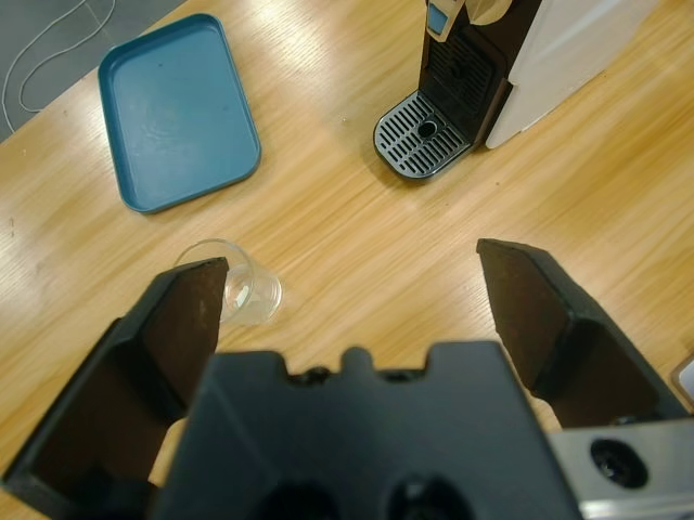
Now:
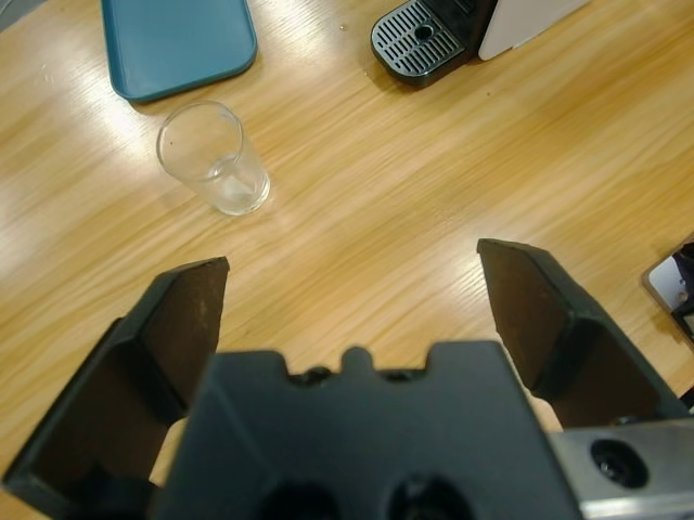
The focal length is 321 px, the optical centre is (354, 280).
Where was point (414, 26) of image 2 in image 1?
[417, 123]
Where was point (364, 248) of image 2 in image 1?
[379, 354]
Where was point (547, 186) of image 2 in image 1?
hidden
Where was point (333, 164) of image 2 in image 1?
[343, 266]
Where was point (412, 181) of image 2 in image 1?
[424, 281]
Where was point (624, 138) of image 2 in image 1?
[645, 222]
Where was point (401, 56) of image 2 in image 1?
[405, 157]
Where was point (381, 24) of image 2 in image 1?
[383, 123]
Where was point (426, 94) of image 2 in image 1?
[433, 189]
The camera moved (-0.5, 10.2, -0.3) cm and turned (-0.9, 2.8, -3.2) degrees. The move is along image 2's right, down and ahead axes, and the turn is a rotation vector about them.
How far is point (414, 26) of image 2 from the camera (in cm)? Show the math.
Same point in image 1: (417, 123)
Lens distortion: small
With the camera's turn undone = (417, 123) rotated by (0.9, -2.8, 3.2) degrees = (410, 121)
Parallax in y = 121 - 26 = 95 px
Pixels from centre = 121 - 280 = -159 px
Depth = (focal length * move down - pixels from centre * move ahead) / parallax = (321 * 10.2 - (-159) * (-0.3)) / 95 = (3274.2 - 47.7) / 95 = 3226.5 / 95 = 34.0 cm
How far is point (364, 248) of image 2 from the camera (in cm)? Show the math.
Same point in image 1: (379, 354)
Lens distortion: small
With the camera's turn undone = (379, 354) rotated by (0.9, -2.8, 3.2) degrees = (359, 349)
Parallax in y = 349 - 248 = 101 px
Pixels from centre = 349 - 280 = 69 px
Depth = (focal length * move down - pixels from centre * move ahead) / parallax = (321 * 10.2 - 69 * (-0.3)) / 101 = (3274.2 - (-20.7)) / 101 = 3294.9 / 101 = 32.6 cm
